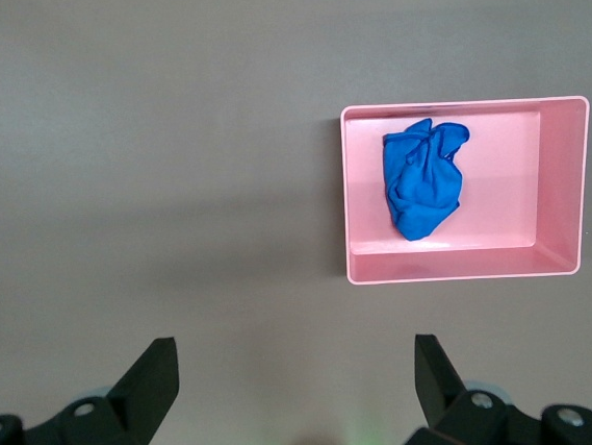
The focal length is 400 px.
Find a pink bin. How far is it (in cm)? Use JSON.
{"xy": [515, 226], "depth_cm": 64.3}
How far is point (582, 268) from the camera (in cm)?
65.7
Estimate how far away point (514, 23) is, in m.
0.592
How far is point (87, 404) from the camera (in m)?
0.106
